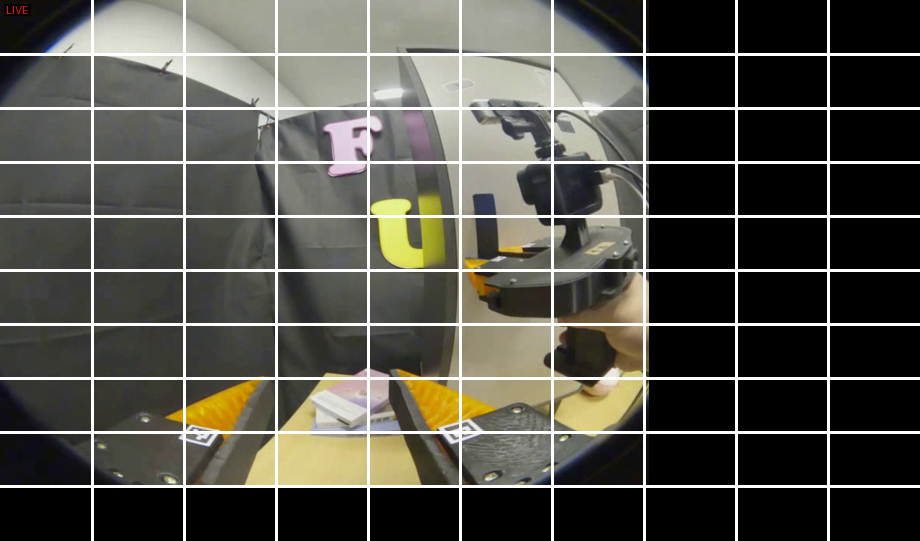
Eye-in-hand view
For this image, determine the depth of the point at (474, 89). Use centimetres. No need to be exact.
approximately 29 cm
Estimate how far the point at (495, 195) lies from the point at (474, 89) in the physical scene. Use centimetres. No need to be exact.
approximately 22 cm
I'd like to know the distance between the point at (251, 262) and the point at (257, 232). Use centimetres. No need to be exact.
approximately 16 cm
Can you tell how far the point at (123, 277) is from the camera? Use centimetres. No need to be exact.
approximately 55 cm
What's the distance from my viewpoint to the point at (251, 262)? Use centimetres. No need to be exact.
approximately 100 cm
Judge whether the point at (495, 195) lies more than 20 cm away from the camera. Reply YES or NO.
YES
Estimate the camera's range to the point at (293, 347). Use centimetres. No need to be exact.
approximately 103 cm
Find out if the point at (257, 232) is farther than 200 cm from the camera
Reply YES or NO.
NO
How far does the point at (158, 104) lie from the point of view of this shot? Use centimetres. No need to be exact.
approximately 65 cm
